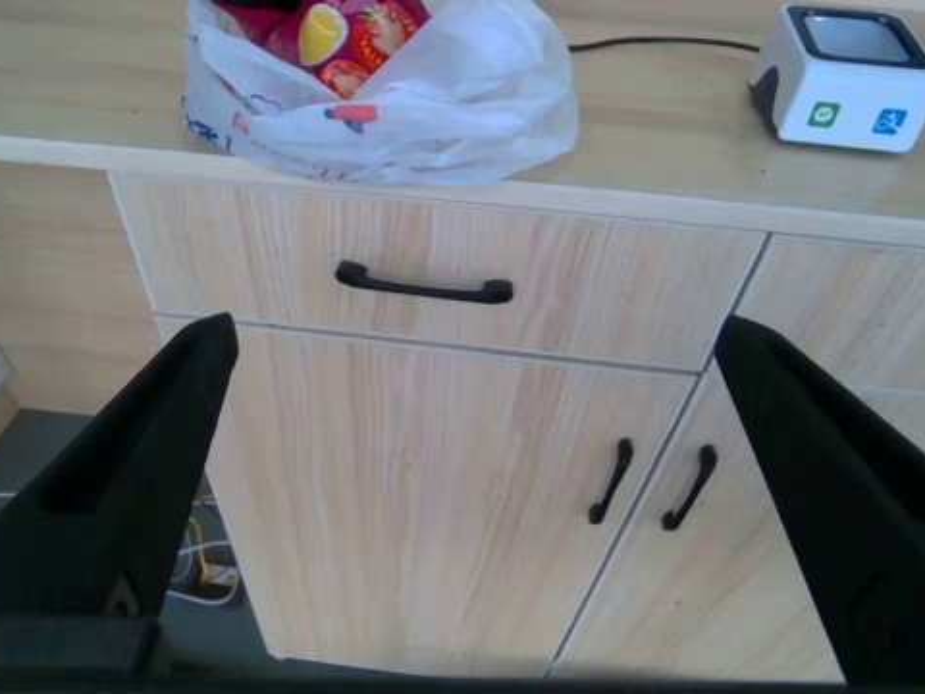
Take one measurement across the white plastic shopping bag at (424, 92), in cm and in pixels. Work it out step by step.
Physical size ≈ 24.1 cm
Edges: (185, 92), (573, 92)
Apparent size = 573 − 185 = 388 px
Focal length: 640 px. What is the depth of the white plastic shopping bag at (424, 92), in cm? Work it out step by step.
Distance = focal length × physical size / apparent size = 640 × 24.1 / 388 = 39.8 cm
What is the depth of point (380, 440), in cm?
61.7
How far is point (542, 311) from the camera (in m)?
0.48
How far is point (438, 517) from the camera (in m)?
0.70
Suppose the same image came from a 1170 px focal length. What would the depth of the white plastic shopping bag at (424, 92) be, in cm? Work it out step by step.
Distance = focal length × physical size / apparent size = 1170 × 24.1 / 388 = 72.7 cm
